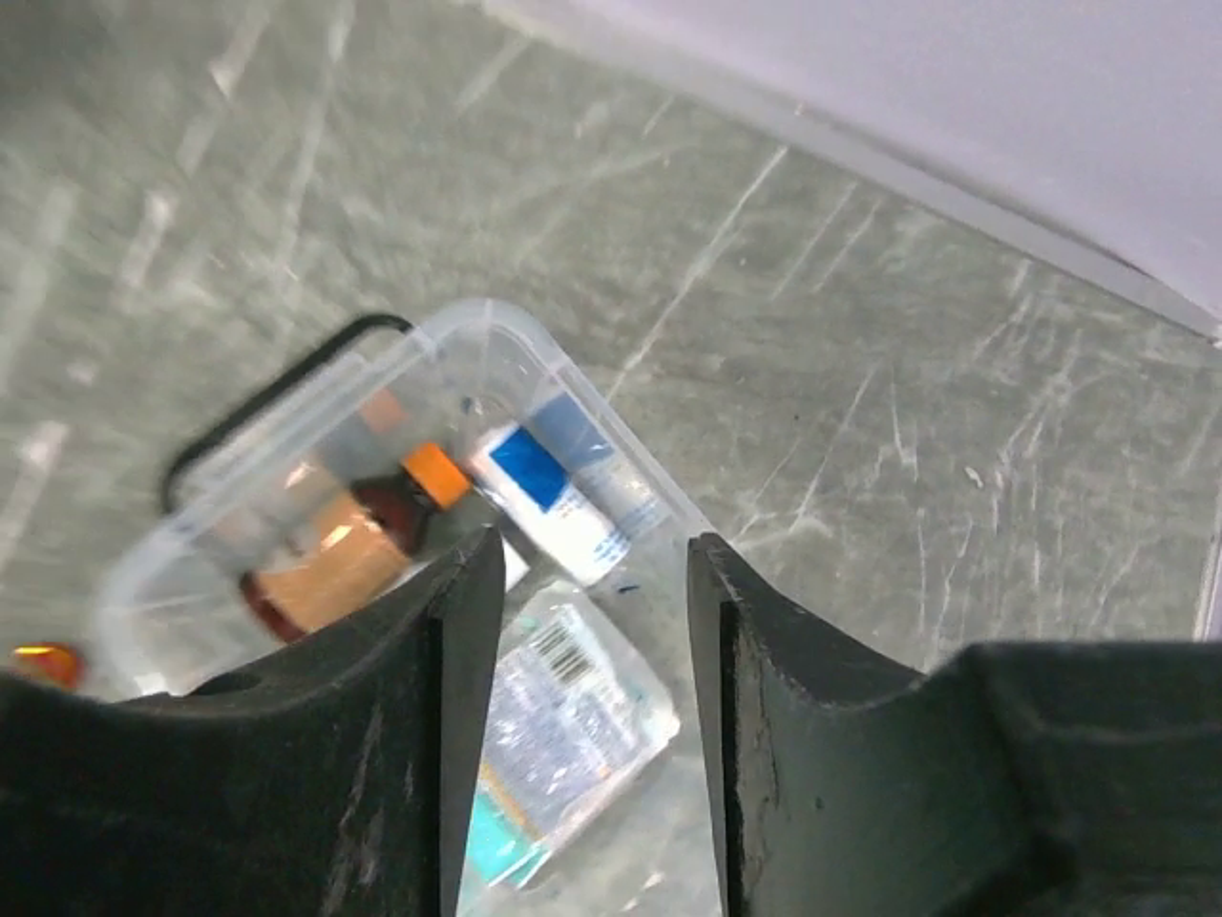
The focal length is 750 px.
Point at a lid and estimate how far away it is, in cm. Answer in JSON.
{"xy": [430, 467], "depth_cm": 32.4}
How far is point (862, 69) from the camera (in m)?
0.39
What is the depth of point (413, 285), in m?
0.37
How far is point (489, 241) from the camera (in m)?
0.38
